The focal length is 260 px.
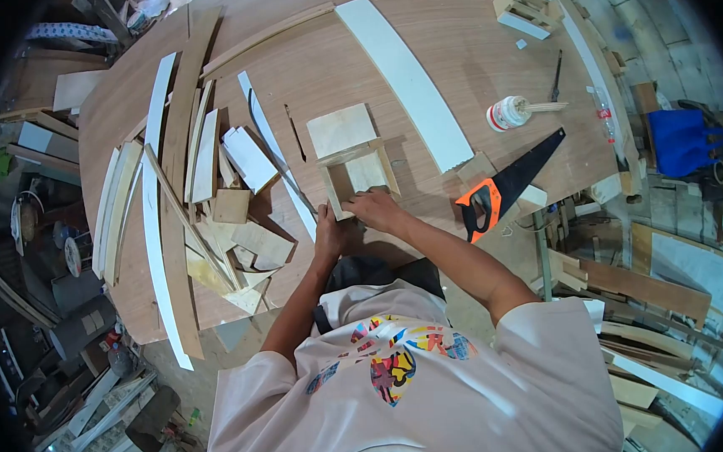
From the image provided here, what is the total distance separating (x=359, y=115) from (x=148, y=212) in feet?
2.378

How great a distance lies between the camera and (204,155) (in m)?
0.582

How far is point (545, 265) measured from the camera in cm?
142.8

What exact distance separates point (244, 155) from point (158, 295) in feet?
1.931

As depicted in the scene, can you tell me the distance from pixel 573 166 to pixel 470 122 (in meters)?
0.439

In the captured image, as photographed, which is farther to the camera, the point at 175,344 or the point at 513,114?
the point at 175,344

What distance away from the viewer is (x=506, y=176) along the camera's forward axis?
626 millimetres

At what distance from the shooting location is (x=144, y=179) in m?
0.612

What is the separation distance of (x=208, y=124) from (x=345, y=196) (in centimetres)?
44.5

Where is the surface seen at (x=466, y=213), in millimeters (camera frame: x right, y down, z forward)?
(267, -33, 619)

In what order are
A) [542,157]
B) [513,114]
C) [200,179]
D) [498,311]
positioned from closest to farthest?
1. [498,311]
2. [513,114]
3. [200,179]
4. [542,157]

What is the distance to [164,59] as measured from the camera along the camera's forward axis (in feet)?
1.830

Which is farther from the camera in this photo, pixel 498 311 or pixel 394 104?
pixel 394 104

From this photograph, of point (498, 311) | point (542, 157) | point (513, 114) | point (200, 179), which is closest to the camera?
point (498, 311)

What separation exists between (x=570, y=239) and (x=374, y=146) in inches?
72.33

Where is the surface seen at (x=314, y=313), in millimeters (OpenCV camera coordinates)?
(-85, 158, 443)

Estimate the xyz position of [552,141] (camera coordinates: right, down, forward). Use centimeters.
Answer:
(62.3, -28.5, 64.0)

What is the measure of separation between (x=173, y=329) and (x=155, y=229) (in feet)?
1.167

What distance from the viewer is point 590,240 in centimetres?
135.2

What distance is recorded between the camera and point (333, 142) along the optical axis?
0.616 meters

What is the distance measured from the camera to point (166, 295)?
663 millimetres

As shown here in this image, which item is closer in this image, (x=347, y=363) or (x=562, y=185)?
(x=347, y=363)

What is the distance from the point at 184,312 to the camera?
0.670m
